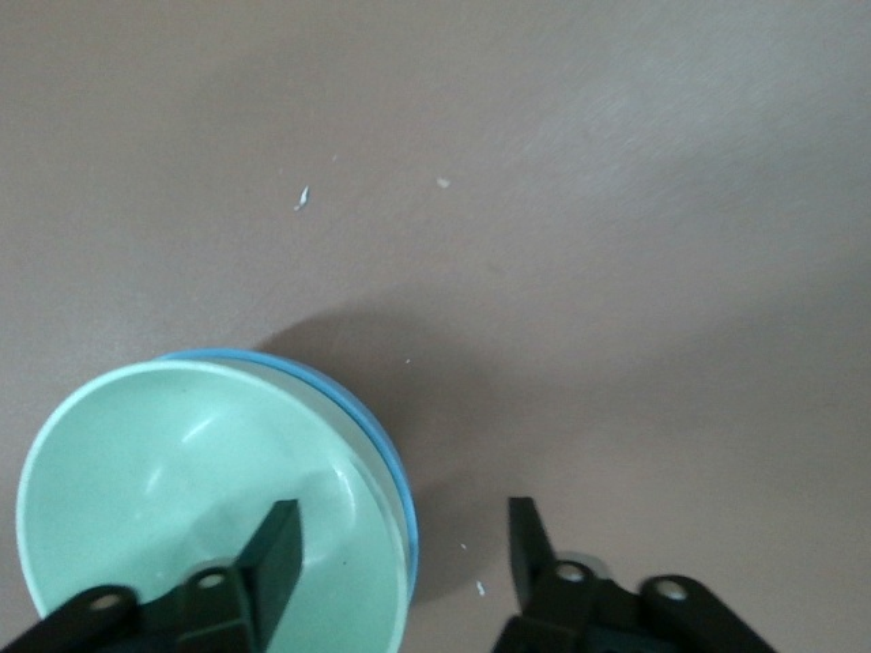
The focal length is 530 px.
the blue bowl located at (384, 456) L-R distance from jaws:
Left by 0.006 m
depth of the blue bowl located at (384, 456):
0.165 m
